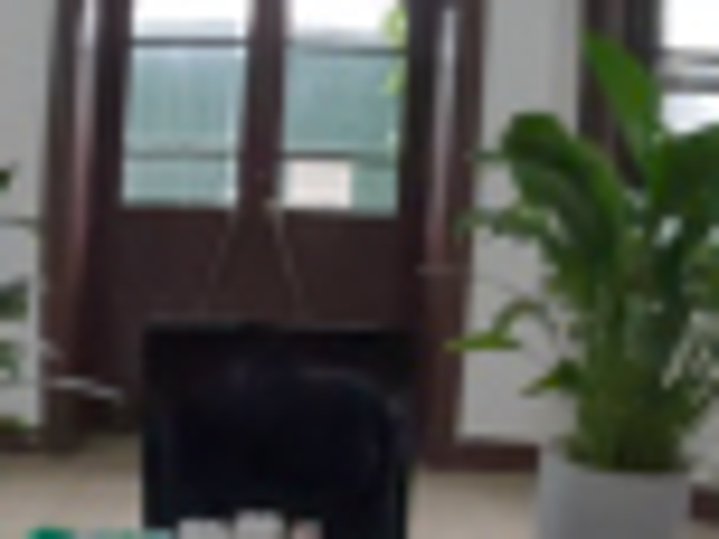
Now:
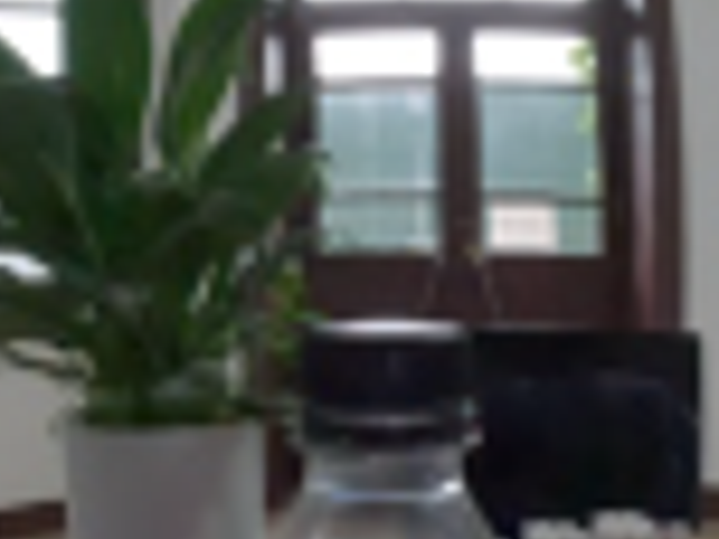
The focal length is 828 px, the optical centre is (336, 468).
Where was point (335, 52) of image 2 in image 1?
[154, 9]
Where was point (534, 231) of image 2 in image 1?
[332, 188]
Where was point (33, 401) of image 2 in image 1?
out of view
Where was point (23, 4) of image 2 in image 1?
out of view
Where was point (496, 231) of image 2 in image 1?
[295, 187]
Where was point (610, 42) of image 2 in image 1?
[424, 9]
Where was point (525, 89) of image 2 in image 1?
[336, 51]
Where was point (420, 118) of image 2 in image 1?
[230, 76]
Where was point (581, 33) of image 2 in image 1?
out of view
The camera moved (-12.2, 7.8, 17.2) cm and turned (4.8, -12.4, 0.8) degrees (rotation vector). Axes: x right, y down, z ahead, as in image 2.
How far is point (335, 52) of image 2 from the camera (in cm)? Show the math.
In image 1: (154, 9)
Lens distortion: too large to triangulate
Estimated depth ≈ 355.7 cm
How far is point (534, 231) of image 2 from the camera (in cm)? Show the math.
In image 1: (332, 188)
Lens distortion: too large to triangulate
Estimated depth ≈ 359.9 cm
